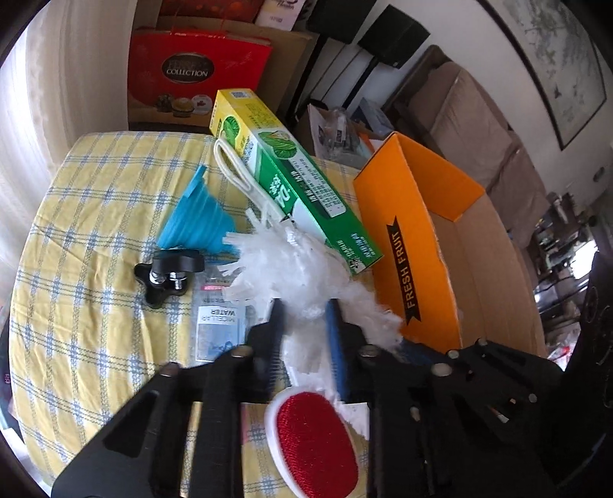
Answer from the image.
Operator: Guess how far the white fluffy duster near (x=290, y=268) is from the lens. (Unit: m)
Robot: 0.124
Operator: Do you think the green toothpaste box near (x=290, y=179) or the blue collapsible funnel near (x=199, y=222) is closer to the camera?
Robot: blue collapsible funnel
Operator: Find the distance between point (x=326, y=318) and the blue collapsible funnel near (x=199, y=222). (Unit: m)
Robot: 0.101
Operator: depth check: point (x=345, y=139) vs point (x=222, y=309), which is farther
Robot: point (x=345, y=139)
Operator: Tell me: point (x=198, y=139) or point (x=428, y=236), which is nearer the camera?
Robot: point (x=428, y=236)
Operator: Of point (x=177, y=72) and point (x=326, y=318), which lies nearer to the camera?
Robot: point (x=326, y=318)
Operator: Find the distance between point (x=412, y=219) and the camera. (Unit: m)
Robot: 0.190
